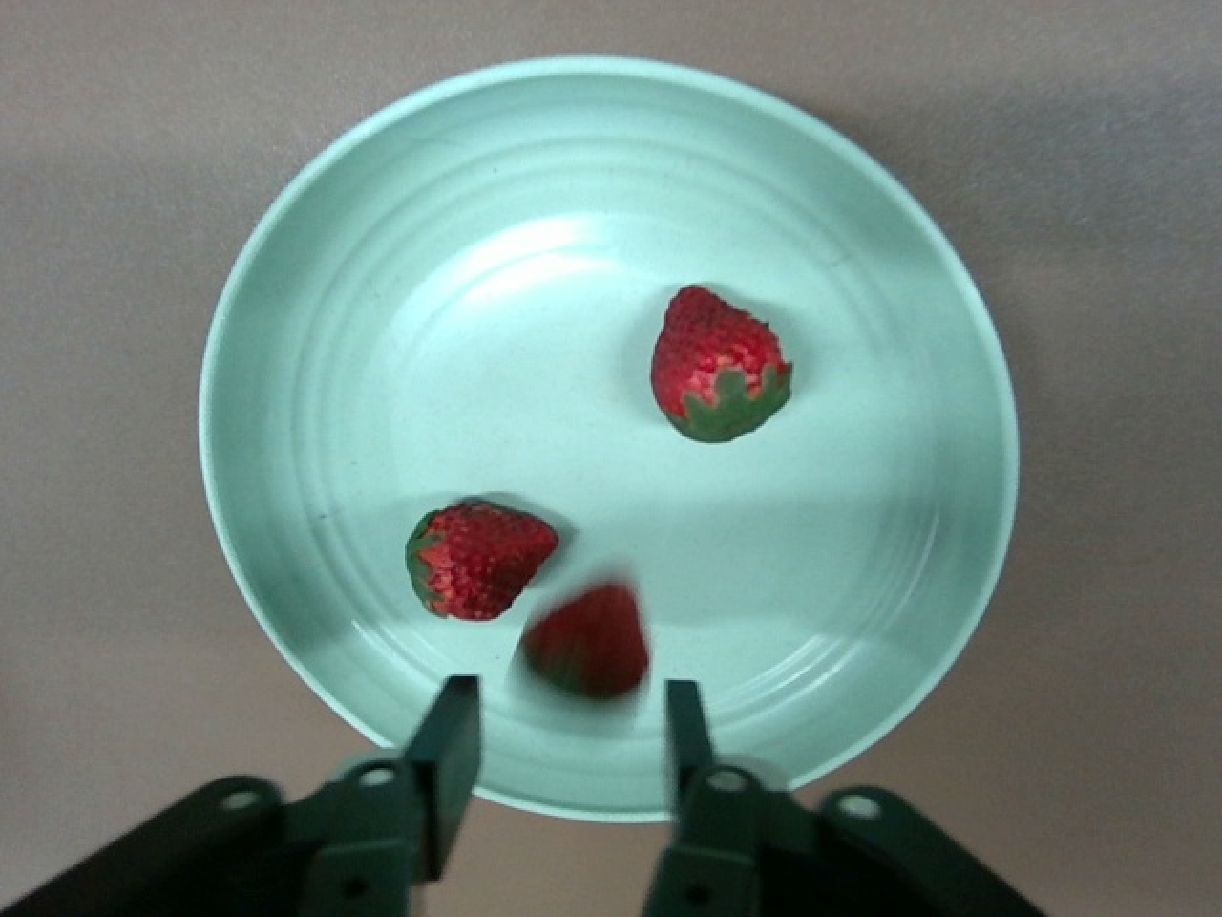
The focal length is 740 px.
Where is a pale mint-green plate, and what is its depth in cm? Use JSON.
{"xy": [344, 251], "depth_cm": 17.6}
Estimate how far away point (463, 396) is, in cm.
19.4
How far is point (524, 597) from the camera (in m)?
0.21
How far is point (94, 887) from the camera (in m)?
0.09
